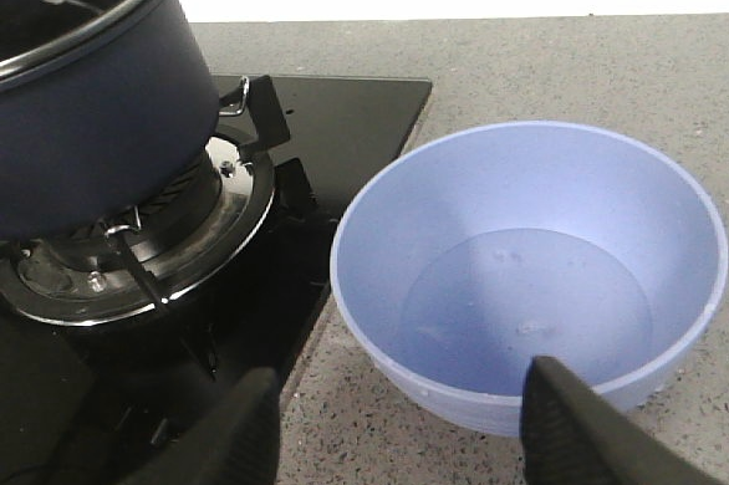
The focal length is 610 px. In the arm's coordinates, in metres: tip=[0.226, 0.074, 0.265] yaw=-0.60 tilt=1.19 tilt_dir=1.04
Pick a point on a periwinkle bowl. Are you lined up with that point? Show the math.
Periwinkle bowl: pixel (529, 267)
Going straight down, the gripper lands: below the picture
Gap right in the picture ≈ 0.042 m
Gap up in the picture ≈ 0.145 m
Picture right, in the arm's axes = (cos(yaw), sin(yaw)) = (cos(-0.60), sin(-0.60)) = (0.825, -0.565)
Picture up, in the arm's axes = (-sin(yaw), cos(yaw)) = (0.565, 0.825)
Move = gap right · picture right + gap up · picture up = 0.042 · (0.825, -0.565) + 0.145 · (0.565, 0.825) = (0.117, 0.096) m
Goal = tip + move = (0.226, 0.074) + (0.117, 0.096) = (0.343, 0.170) m
Distance to move = √(0.117² + 0.096²) = 0.151 m
Lined up (within 0.02 m)? 0.151 ≥ 0.02, so no
